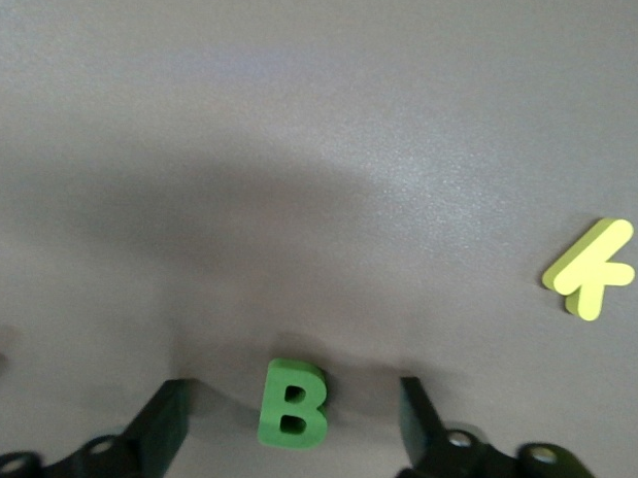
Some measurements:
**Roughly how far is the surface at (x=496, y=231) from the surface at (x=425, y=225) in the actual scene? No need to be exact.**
26 mm

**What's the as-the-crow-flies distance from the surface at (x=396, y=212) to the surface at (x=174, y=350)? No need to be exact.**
95 mm

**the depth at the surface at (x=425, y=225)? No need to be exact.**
142 mm

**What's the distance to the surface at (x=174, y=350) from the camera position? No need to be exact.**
145 mm

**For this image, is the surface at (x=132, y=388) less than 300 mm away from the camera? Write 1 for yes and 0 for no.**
1

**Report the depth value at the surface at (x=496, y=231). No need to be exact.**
143 mm

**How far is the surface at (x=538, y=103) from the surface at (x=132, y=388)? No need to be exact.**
178 mm

